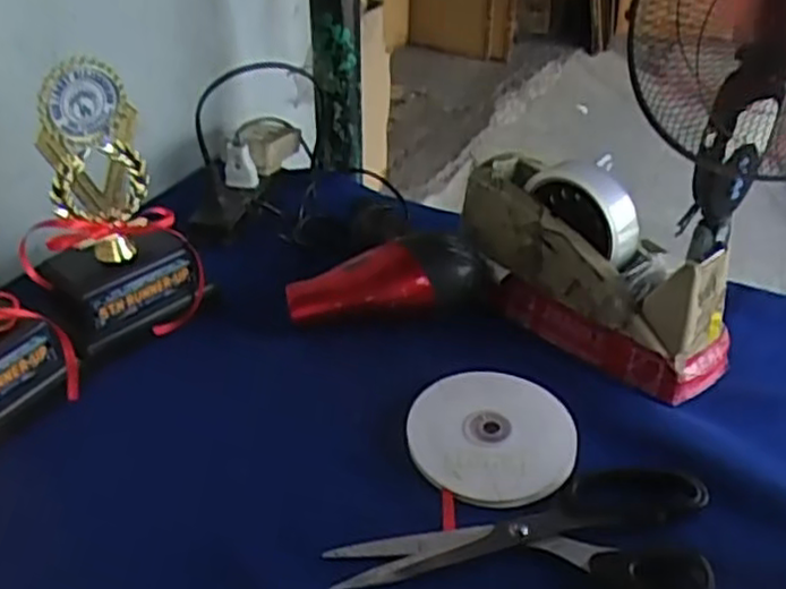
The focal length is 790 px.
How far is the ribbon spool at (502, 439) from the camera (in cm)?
51.5
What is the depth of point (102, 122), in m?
0.523
